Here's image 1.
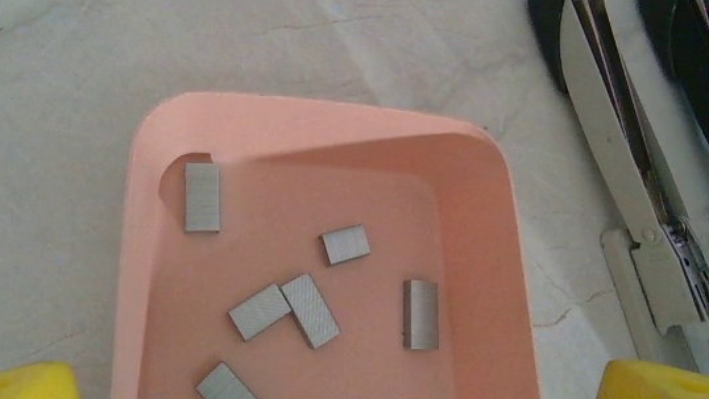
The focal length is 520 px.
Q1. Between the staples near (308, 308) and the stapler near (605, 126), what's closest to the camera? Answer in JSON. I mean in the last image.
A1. {"value": "staples"}

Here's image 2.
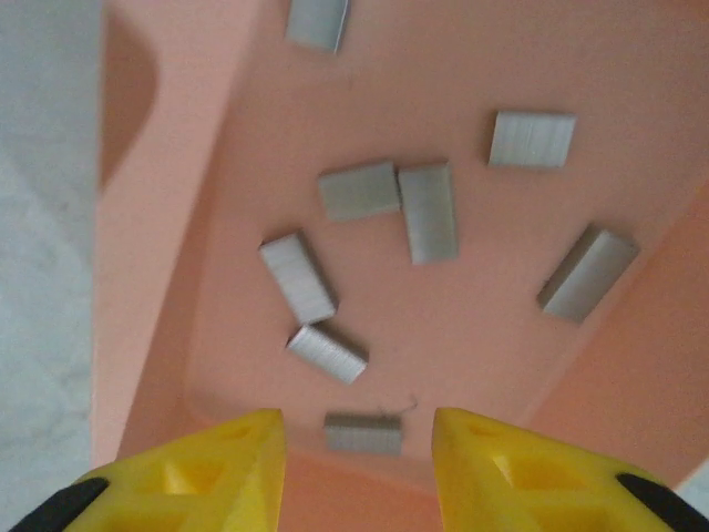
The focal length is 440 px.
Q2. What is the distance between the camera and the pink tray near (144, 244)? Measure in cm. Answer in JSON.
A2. {"value_cm": 10.0}

